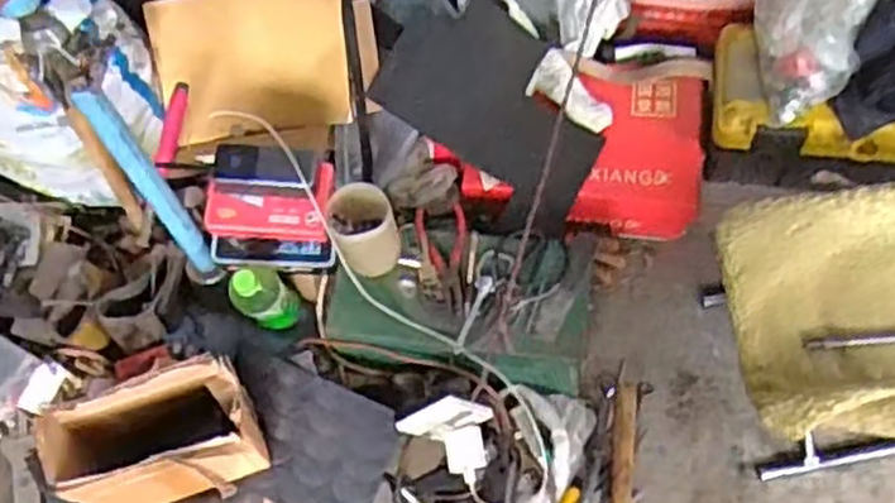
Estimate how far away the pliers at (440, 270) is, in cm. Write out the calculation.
Edge pixels: (453, 205), (463, 313)
True size across the line of sight ≈ 13.6 cm
Size in pixels = √((463 - 453)² + (313 - 205)²) = 108 px
Focal length ≈ 930 px
Distance from the camera = focal length × true size / size in pixels = 930 × 13.6 / 108 = 117.1 cm
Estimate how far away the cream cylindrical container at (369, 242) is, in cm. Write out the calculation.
Edge pixels: (346, 184), (383, 276)
True size across the line of sight ≈ 11.9 cm
Size in pixels = √((383 - 346)² + (276 - 184)²) = 99 px
Distance from the camera = focal length × true size / size in pixels = 930 × 11.9 / 99 = 111.8 cm
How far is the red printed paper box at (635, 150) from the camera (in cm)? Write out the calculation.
Edge pixels: (641, 81), (641, 238)
True size across the line of sight ≈ 21.7 cm
Size in pixels = 238 - 81 = 157 px
Distance from the camera = focal length × true size / size in pixels = 930 × 21.7 / 157 = 128.5 cm
